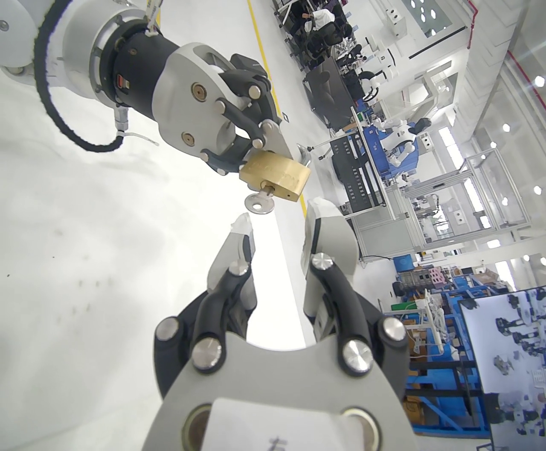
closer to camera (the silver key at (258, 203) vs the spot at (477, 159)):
the silver key at (258, 203)
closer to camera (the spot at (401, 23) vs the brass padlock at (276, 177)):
the brass padlock at (276, 177)
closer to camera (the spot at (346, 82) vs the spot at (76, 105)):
the spot at (76, 105)
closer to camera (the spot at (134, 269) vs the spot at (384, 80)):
the spot at (134, 269)
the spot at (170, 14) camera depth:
1.46 meters
